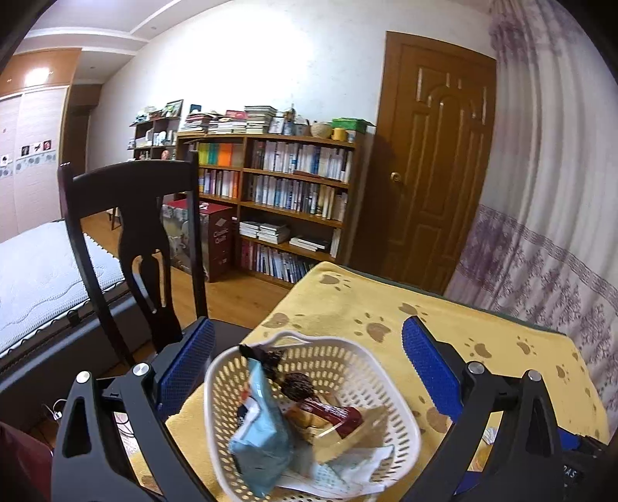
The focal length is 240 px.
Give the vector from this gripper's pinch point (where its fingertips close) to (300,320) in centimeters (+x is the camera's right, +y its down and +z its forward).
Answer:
(-0.9, 6.4, 21.2)

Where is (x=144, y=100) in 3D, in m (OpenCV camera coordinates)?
(-2.144, -2.010, 2.096)

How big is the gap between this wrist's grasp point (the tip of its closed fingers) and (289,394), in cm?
12.1

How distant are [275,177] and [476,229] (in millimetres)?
1386

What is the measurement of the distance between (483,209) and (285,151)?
1.344m

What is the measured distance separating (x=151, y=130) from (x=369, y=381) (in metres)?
2.914

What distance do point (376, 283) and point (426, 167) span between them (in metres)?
1.283

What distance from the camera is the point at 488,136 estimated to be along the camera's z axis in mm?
1124

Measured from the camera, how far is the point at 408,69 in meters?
1.173

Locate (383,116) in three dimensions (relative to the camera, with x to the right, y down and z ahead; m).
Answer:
(0.522, -0.929, 1.364)

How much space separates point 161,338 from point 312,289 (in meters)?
0.485

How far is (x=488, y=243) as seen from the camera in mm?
1069

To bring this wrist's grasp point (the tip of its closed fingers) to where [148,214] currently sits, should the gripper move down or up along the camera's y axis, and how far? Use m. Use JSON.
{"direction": "up", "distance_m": 0.128}

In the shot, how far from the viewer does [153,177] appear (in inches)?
18.44

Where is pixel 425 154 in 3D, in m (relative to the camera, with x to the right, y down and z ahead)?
(0.800, -0.666, 1.358)

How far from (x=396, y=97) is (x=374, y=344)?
162.0 cm

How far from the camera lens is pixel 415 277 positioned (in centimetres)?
165.0

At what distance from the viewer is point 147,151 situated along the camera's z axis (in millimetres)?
2116

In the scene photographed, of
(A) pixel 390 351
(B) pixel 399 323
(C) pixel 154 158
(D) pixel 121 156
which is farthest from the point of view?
(D) pixel 121 156

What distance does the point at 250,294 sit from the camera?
1.667m

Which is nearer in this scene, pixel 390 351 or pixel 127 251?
pixel 390 351

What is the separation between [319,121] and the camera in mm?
1526

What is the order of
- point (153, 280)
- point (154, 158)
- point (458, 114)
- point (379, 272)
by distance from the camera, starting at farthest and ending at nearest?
1. point (154, 158)
2. point (379, 272)
3. point (458, 114)
4. point (153, 280)

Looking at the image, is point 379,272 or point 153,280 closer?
point 153,280

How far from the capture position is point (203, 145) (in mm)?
1774

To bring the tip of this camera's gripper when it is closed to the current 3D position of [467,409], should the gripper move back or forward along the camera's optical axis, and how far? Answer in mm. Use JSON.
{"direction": "back", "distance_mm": 85}

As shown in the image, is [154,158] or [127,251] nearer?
[127,251]
